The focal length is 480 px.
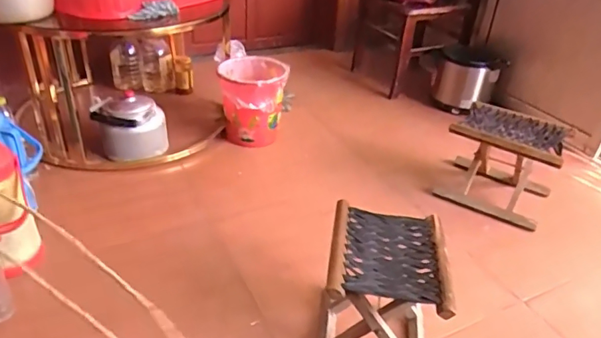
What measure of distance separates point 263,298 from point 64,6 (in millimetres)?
1001

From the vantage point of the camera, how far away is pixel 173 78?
1.912m

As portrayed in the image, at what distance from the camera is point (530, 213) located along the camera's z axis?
1.398 metres

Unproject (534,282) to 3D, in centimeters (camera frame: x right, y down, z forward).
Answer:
(58.6, 28.4, 119.3)

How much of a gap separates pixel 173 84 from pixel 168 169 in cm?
55.0

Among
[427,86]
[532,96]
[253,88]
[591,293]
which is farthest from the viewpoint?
[427,86]

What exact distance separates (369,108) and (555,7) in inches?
30.31

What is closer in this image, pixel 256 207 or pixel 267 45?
pixel 256 207

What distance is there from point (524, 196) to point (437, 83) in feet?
2.491

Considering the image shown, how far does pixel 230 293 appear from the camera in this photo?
3.592 ft

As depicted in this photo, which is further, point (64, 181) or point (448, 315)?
point (64, 181)

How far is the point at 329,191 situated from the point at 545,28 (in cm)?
100.7

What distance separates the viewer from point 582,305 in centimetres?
113.7

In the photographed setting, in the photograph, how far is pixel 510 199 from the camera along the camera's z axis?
1420 millimetres

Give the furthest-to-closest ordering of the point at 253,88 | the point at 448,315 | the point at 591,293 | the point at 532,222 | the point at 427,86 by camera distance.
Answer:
1. the point at 427,86
2. the point at 253,88
3. the point at 532,222
4. the point at 591,293
5. the point at 448,315

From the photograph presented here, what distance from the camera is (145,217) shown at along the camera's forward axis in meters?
1.362

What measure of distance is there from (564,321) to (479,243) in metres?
0.271

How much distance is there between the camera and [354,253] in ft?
2.970

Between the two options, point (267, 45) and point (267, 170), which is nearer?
point (267, 170)

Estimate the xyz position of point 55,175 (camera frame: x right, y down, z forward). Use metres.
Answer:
(-0.749, 0.019, 1.458)

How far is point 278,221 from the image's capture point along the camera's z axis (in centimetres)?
136.4

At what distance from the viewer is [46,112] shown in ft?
4.990

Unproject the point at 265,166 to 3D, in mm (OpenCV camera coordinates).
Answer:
(-114, -10, 1563)
